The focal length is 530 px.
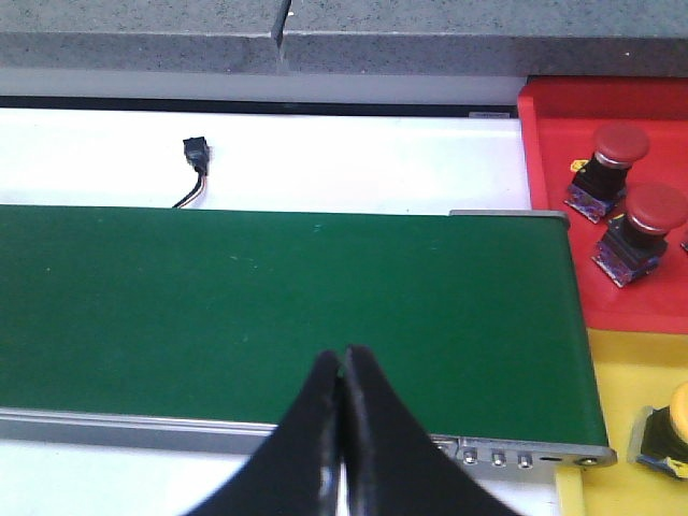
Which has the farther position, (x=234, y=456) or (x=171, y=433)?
(x=234, y=456)

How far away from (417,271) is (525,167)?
0.637ft

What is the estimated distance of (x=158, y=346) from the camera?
0.32 meters

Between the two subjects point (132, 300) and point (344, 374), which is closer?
point (344, 374)

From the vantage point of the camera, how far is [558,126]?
19.44 inches

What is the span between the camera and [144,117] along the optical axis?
0.54 m

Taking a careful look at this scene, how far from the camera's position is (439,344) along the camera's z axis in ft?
1.02

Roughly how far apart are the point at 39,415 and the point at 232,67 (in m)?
0.32

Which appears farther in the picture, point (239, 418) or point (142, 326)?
point (142, 326)

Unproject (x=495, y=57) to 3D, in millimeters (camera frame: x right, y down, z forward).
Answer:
(129, -157, 444)

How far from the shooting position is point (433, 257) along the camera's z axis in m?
0.34

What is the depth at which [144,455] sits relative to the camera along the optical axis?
1.155ft

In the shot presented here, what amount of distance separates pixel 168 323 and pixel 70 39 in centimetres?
30.2

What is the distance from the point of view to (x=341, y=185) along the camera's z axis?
47.6 cm

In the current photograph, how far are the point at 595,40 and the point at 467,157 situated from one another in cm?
13.3

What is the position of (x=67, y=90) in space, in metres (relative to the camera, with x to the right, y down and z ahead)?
(-0.280, -0.159, 0.548)

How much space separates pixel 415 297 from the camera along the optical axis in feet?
1.08

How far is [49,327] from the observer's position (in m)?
0.34

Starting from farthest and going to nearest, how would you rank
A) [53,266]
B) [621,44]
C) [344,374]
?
[621,44]
[53,266]
[344,374]

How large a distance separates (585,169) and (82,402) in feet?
1.25

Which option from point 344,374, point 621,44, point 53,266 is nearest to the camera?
point 344,374

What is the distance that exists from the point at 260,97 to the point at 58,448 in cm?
34.9

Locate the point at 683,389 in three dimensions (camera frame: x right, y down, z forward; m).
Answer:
(0.179, 0.075, 0.279)
